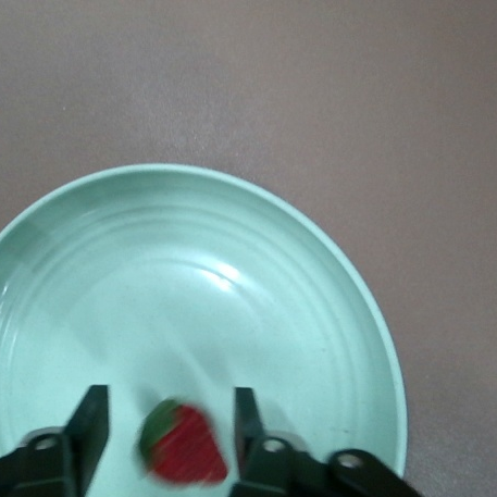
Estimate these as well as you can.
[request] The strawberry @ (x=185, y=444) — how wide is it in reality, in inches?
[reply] Something like 1.2in.
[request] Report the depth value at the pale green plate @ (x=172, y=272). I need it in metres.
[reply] I'd say 0.195m.
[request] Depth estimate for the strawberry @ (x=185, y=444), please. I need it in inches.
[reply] Maybe 6.6in.
